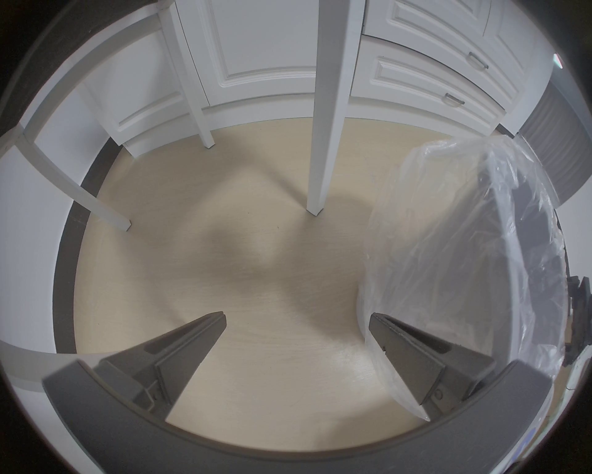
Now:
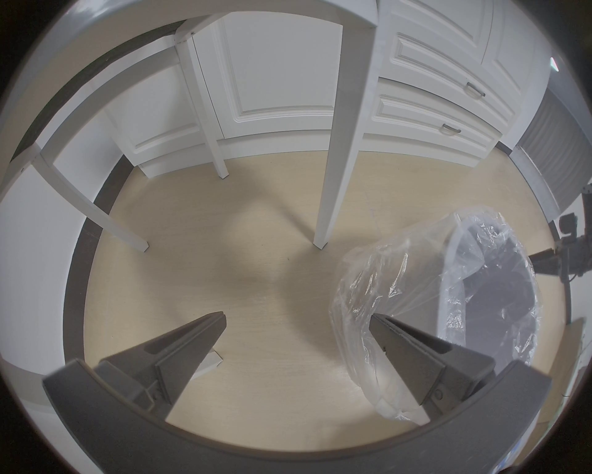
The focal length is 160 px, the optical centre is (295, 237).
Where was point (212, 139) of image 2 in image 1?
[197, 107]
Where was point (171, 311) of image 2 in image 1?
[153, 292]
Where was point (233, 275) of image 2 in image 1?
[216, 248]
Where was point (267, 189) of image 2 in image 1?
[256, 155]
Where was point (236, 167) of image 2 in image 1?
[222, 136]
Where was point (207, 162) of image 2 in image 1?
[193, 134]
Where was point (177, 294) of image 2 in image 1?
[158, 272]
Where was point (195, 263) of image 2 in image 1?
[177, 237]
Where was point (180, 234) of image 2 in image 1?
[163, 208]
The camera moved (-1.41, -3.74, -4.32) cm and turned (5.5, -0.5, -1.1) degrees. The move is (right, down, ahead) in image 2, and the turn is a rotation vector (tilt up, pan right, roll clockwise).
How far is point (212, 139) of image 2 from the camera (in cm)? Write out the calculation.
In image 1: (197, 107)
Lens distortion: too large to triangulate
Estimated depth ≈ 34.7 cm
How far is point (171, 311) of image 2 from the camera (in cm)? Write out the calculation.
In image 1: (153, 292)
Lens distortion: too large to triangulate
Estimated depth ≈ 28.9 cm
